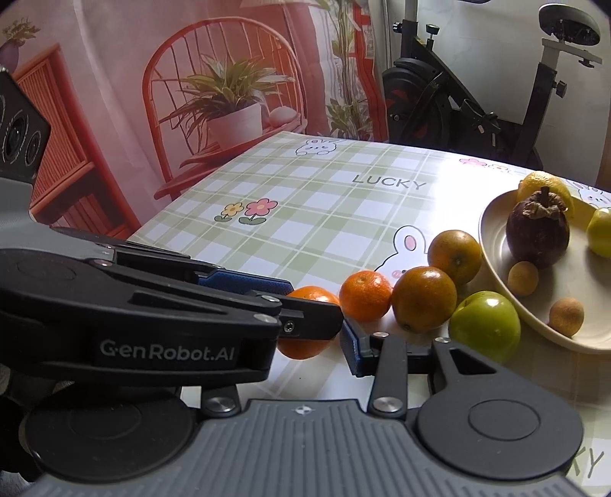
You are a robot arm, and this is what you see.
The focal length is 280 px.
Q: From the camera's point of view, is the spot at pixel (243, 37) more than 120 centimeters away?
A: nope
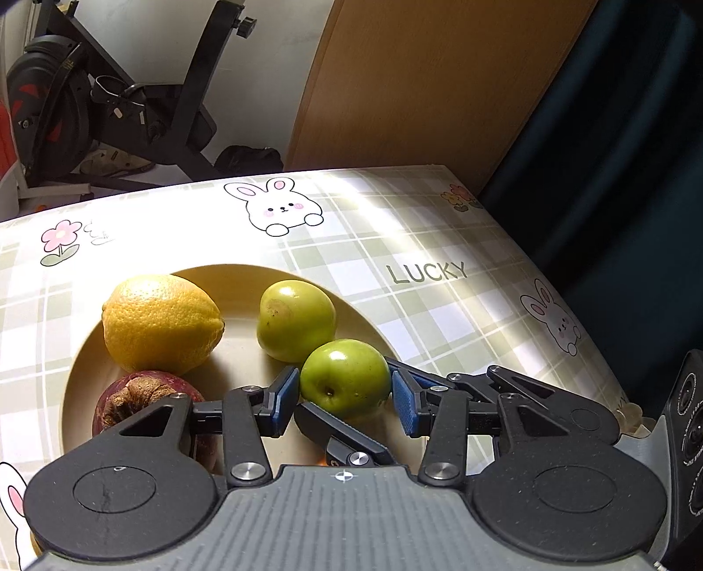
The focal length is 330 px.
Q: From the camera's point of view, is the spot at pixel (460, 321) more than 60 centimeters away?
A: nope
